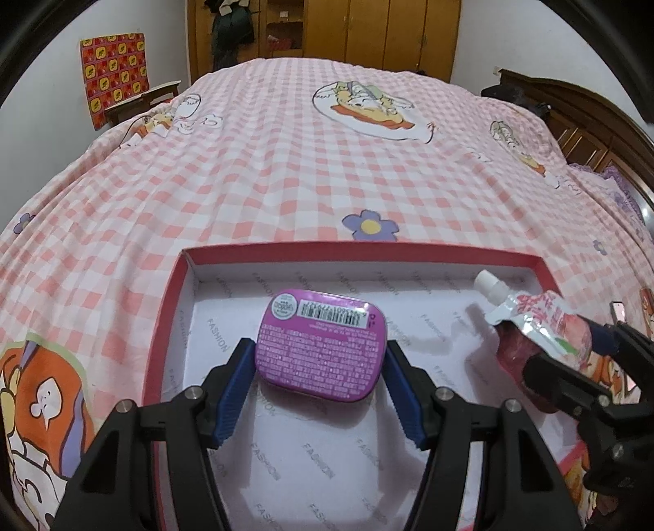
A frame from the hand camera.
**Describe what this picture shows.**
A black gripper reaches over a shallow box on a bed, with a purple tin between its jaws and a clear and pink capped pouch to the right.

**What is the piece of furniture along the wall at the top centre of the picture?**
It is a wooden cupboard with tall doors.

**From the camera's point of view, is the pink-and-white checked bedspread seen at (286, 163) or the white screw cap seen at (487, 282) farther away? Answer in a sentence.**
As for the white screw cap seen at (487, 282) and the pink-and-white checked bedspread seen at (286, 163), the farther away is the pink-and-white checked bedspread.

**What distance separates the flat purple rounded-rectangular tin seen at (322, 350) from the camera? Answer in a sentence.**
The range from the camera to the flat purple rounded-rectangular tin seen at (322, 350) is 10.1 centimetres.

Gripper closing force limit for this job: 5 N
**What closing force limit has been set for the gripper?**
5 N

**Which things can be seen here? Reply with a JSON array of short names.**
["tin", "pouch with cap", "shallow box", "bedspread", "gripper", "headboard", "cupboard", "chair"]

